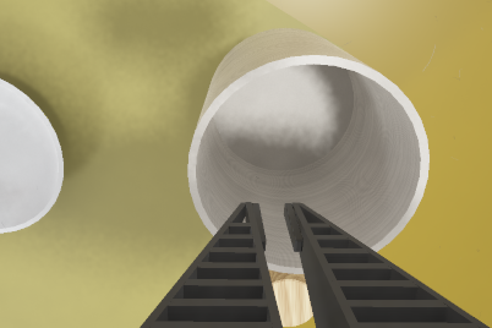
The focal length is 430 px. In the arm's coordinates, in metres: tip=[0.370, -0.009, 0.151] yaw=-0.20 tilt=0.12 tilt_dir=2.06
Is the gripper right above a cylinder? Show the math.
Cylinder: at (291, 298)
Where the gripper would land: (257, 105)
Gap right in the image ≈ 0.028 m
Gap up in the image ≈ -0.122 m
Image right, in the arm's axes = (cos(yaw), sin(yaw)) = (cos(-0.20), sin(-0.20)) = (0.980, -0.199)
Image up, in the arm's axes = (-sin(yaw), cos(yaw)) = (0.199, 0.980)
Move = gap right × image right + gap up × image up = 0.028 × (0.980, -0.199) + (-0.122) × (0.199, 0.980) = (0.003, -0.125) m
New position = tip + move = (0.370, -0.009) + (0.003, -0.125) = (0.373, -0.134) m
Length of the move = √(0.003² + (-0.125)²) = 0.125 m
Lined up (within 0.02 m)? 0.125 ≥ 0.02, so no
